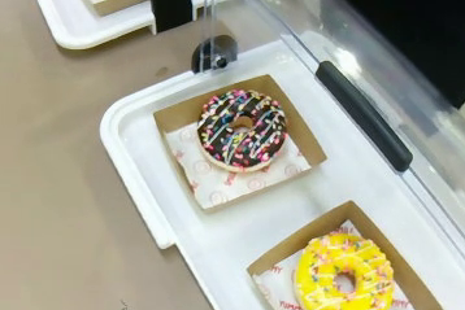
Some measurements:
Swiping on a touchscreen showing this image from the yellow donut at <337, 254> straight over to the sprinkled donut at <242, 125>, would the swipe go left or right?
left
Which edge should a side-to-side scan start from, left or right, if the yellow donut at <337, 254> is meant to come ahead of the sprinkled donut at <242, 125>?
right
